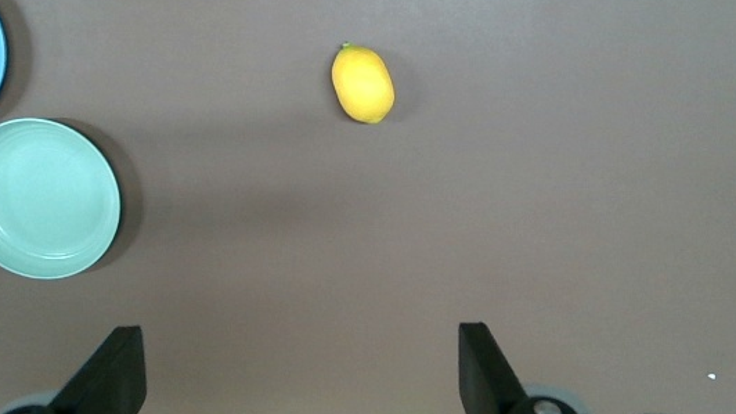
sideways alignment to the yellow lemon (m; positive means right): 0.038
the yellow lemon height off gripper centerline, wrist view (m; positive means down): -0.074
